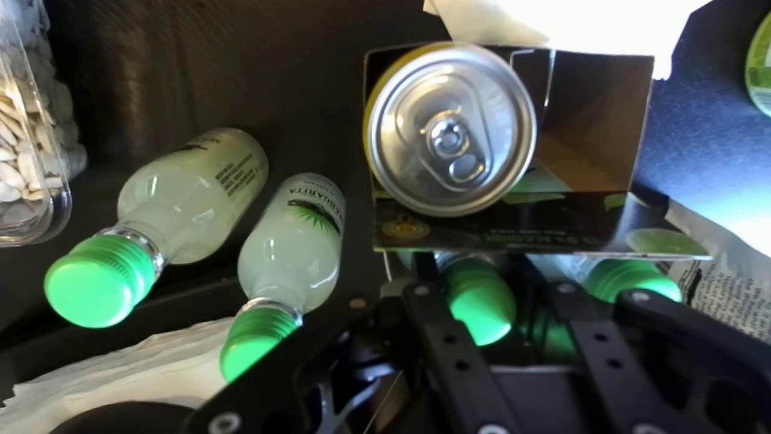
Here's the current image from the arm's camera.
the yellow-sided can at <448, 110> width, estimated (cm) = 6
the cardboard caddy depth value (cm) = 17
